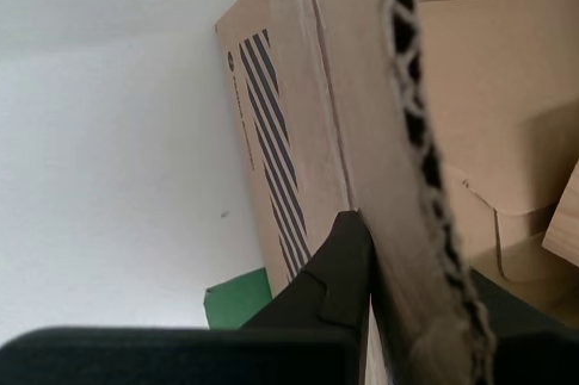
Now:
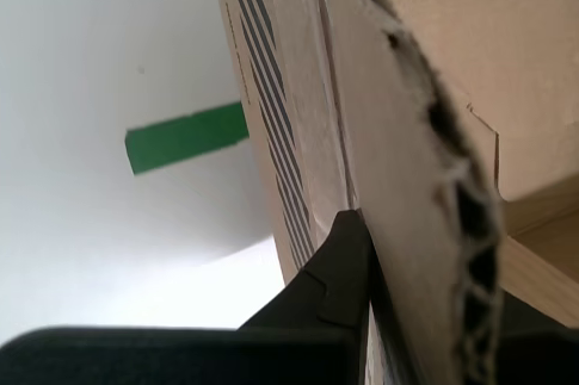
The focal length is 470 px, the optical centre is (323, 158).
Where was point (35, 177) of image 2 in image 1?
[132, 296]
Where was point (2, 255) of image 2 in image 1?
hidden
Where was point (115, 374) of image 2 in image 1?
on the gripper
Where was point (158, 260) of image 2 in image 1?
hidden
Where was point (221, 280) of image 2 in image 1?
out of view
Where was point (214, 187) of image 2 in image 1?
hidden
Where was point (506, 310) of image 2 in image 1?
on the gripper
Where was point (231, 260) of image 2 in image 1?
hidden
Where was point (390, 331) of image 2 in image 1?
on the gripper
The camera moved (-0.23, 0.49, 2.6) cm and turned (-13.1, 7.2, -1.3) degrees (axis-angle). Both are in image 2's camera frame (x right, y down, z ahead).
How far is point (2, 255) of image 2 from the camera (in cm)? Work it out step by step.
Same point in image 1: hidden, so can't triangulate
Depth: about 17.0 cm
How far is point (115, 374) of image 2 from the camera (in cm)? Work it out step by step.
Same point in image 1: it moves with the camera, so can't triangulate
Depth: about 3.5 cm
